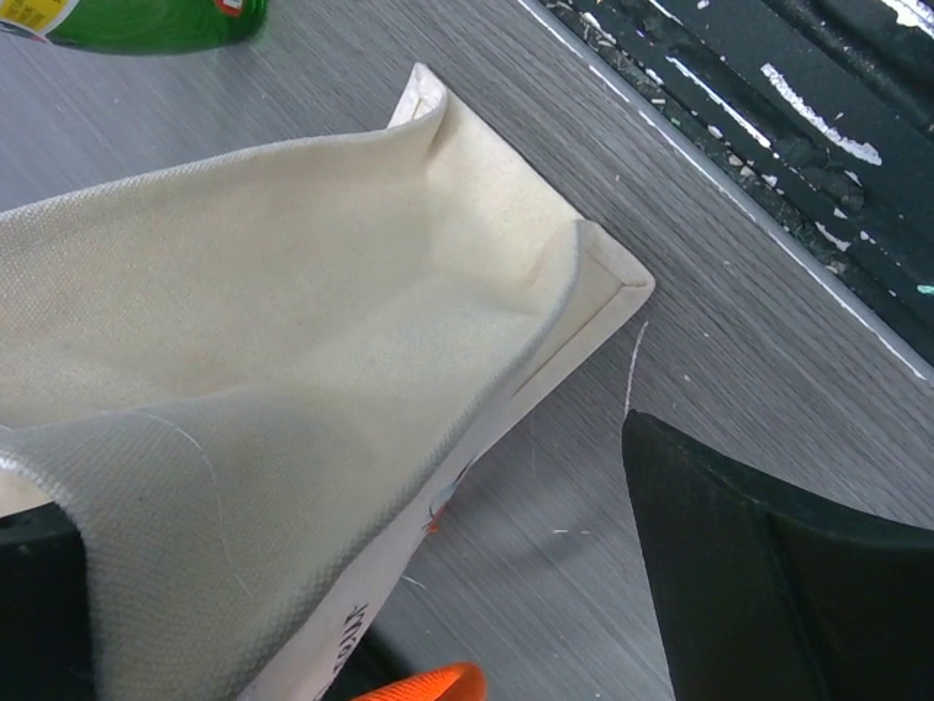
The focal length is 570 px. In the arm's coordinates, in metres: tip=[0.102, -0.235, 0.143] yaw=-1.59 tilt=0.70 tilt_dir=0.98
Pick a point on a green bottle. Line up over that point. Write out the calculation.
Green bottle: at (92, 25)
Where the gripper would land: (641, 267)
Error right in the image ≈ -0.227 m
Error up in the image ≈ 0.087 m
Image right, in the arm's axes = (cos(yaw), sin(yaw)) = (cos(-1.59), sin(-1.59)) = (-0.019, -1.000)
Image up, in the arm's axes = (-sin(yaw), cos(yaw)) = (1.000, -0.019)
Move = error right × image right + error up × image up = -0.227 × (-0.019, -1.000) + 0.087 × (1.000, -0.019) = (0.091, 0.225) m
Goal = tip + move = (0.102, -0.235) + (0.091, 0.225) = (0.193, -0.010) m
Distance to move = √(0.091² + 0.225²) = 0.243 m
Already lined up (within 0.02 m)? 0.243 ≥ 0.02, so no
